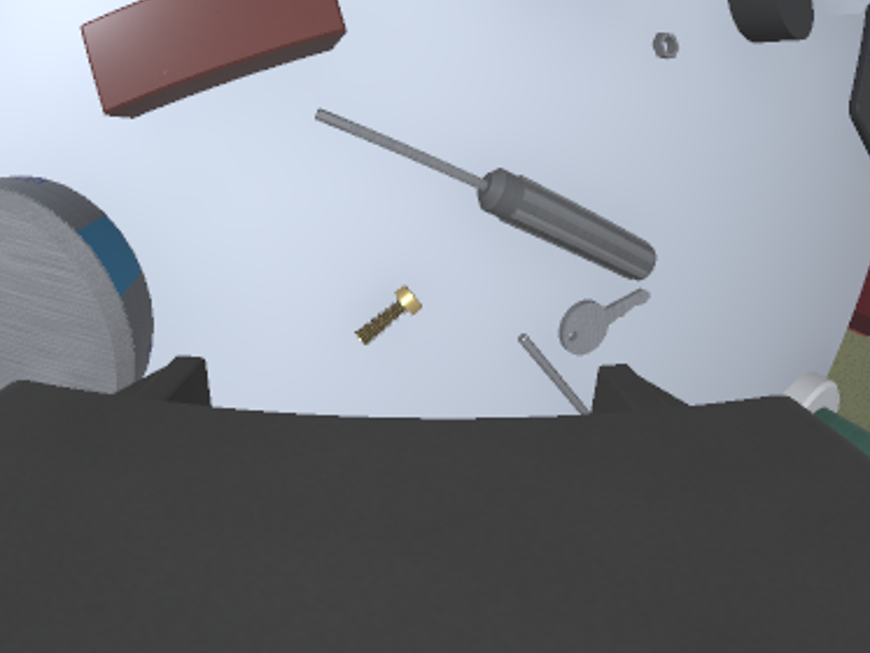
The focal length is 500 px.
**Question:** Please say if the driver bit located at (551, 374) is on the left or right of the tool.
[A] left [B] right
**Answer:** B

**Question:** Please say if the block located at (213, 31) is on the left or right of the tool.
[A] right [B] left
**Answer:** B

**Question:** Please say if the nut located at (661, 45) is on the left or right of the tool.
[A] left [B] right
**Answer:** B

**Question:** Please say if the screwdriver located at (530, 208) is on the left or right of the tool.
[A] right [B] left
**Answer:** A

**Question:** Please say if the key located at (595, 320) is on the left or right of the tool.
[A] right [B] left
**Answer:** A

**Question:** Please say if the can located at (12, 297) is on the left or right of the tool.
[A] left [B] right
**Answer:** A

